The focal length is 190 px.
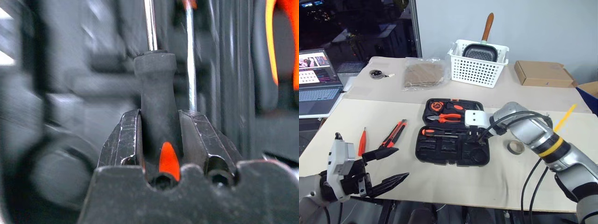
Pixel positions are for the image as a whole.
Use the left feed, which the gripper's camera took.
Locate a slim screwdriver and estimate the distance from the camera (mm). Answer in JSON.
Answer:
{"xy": [156, 84], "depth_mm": 90}

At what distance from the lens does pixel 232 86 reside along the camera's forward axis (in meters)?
0.117

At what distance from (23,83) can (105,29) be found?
0.058 metres

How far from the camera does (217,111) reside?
0.117 m

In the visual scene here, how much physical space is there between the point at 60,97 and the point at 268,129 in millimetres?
134

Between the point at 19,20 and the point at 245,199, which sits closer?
the point at 245,199

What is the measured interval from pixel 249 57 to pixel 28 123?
141 millimetres

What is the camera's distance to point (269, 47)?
11.9cm

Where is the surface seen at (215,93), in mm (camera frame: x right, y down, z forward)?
(43, -11, 118)

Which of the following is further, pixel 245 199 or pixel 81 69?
pixel 81 69

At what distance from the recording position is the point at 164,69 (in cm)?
8.8

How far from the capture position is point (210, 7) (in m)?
0.119

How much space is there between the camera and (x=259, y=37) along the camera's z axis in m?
0.119

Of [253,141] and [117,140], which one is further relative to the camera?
[253,141]

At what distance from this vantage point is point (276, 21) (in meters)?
0.123

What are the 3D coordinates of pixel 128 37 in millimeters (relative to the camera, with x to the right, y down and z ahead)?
(-12, -45, 115)

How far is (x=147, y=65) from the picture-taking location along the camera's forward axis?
88 millimetres

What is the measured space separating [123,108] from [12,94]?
0.208 ft
